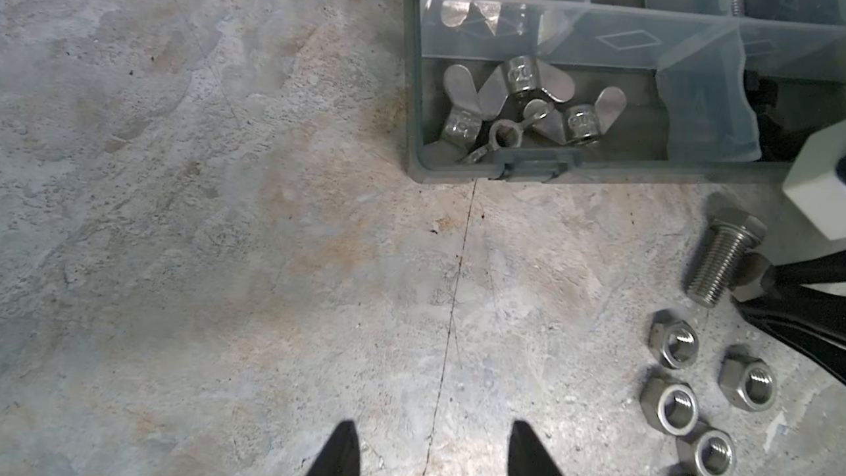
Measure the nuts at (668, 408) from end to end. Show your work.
Real span ~ 2.5 cm
Opposite edges: (658, 430), (681, 382)
Span in pixels = sqrt((681 - 658)**2 + (430 - 382)**2) = 53 px
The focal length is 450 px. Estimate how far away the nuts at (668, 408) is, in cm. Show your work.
Distance = focal length * real span / span in pixels = 450 * 2.5 / 53 = 21.2 cm
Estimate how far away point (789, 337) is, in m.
0.224
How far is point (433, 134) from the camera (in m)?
0.227
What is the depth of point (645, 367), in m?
0.235
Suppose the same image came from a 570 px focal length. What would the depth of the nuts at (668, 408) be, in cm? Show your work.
Distance = focal length * real span / span in pixels = 570 * 2.5 / 53 = 26.9 cm
